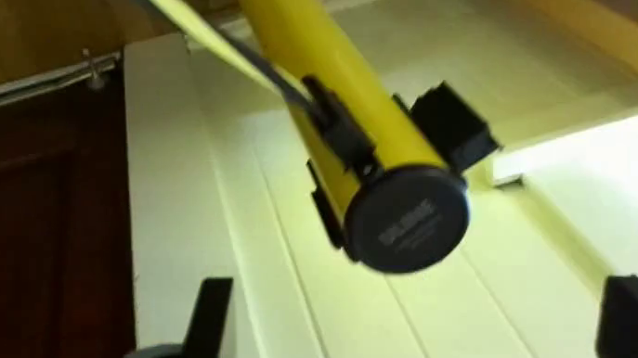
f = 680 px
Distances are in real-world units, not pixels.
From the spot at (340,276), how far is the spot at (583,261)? 23.0 centimetres
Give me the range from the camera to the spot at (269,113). 97.6 centimetres
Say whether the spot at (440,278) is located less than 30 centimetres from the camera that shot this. No
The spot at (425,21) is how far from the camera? 116.4 centimetres
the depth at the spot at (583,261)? 64.8 centimetres
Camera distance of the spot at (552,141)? 76.0 centimetres
